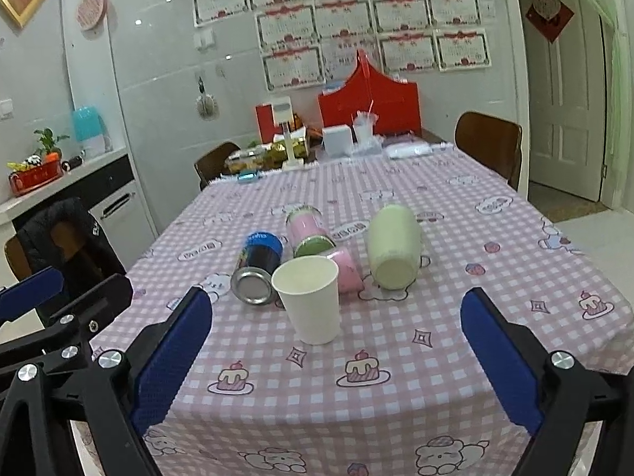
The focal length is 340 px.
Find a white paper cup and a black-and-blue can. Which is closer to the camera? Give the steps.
White paper cup: at (307, 283), depth ≈ 35.0 cm
Black-and-blue can: at (259, 261), depth ≈ 44.7 cm
Depths: 35.0 < 44.7
Answer: white paper cup
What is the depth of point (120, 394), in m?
0.06
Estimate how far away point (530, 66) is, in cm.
211.1
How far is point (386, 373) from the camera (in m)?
0.31
